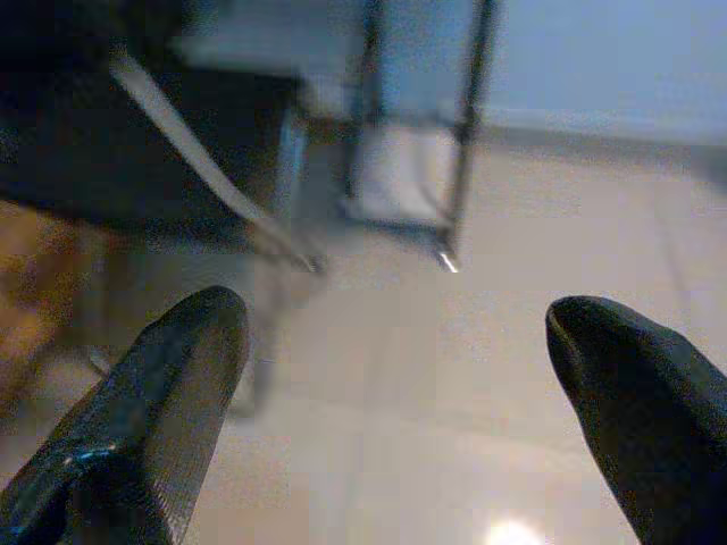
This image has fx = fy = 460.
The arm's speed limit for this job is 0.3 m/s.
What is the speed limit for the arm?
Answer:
0.3 m/s
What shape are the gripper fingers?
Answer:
They are long and narrow toward rounded tips.
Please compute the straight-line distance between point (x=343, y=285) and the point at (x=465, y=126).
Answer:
About 394 millimetres.
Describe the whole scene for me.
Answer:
The camera looks past two dark gripper fingers at a pale tiled floor with a bright reflection near the bottom. Blurry furniture with a dark part and thin metal legs or frames stands toward the left and top. A light bluish wall is in the background.
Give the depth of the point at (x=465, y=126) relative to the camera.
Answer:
About 892 millimetres.
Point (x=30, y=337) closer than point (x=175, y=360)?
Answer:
No.
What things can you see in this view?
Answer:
Two dark gripper fingers, metal-framed furniture, tiled floor, wall
